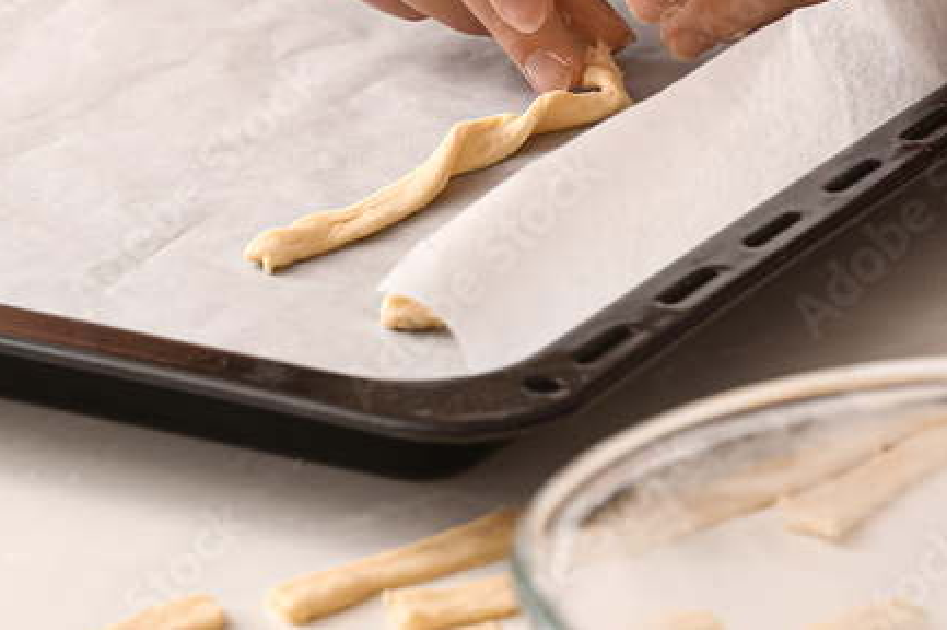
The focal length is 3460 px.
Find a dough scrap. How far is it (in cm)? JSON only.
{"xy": [447, 162], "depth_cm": 96.9}
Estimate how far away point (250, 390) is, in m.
0.804
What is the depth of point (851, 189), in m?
0.878
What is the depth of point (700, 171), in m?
0.929
